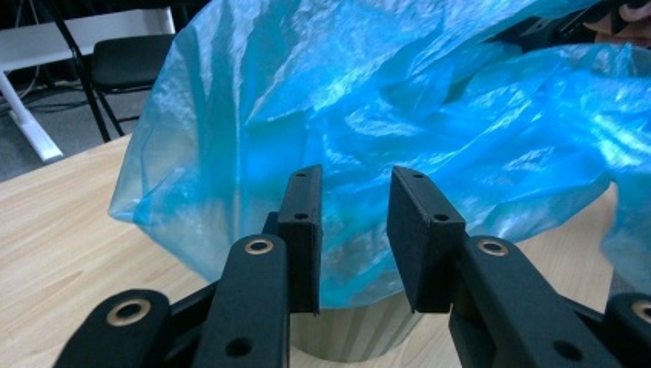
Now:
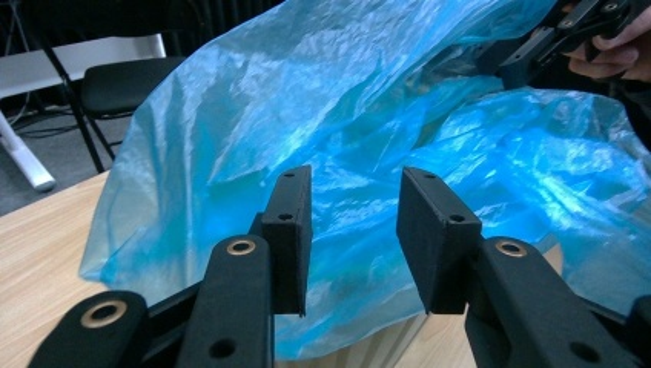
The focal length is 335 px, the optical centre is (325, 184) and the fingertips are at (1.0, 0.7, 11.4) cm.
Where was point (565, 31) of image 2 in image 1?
out of view
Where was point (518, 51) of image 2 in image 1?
[540, 21]
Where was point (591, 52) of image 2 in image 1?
[617, 25]
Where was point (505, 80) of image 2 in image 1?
[527, 47]
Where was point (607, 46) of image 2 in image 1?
[634, 18]
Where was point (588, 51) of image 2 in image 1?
[614, 23]
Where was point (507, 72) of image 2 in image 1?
[529, 41]
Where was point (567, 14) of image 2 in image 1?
out of view
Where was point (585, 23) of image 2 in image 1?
out of view
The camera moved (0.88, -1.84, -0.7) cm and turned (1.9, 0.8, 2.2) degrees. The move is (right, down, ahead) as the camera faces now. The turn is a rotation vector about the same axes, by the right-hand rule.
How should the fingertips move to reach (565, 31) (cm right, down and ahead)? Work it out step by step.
Same point in image 1: out of view, so can't triangulate
Depth ≈ 22.5 cm
Right of the camera ≈ 16.4 cm
Down from the camera ≈ -10.4 cm
From the fingertips = (right, down, depth) - fingertips = (16.4, -10.4, 22.5) - (1.0, 0.7, 11.4) = (15.4, -11.1, 11.1) cm
Is that point where the fingertips would close? no
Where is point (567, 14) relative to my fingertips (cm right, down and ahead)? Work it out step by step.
Same point in image 1: out of view, so can't triangulate
Depth ≈ 24.6 cm
Right of the camera ≈ 18.0 cm
Down from the camera ≈ -12.7 cm
From the fingertips = (right, down, depth) - fingertips = (18.0, -12.7, 24.6) - (1.0, 0.7, 11.4) = (17.0, -13.4, 13.2) cm
Is that point where the fingertips would close? no
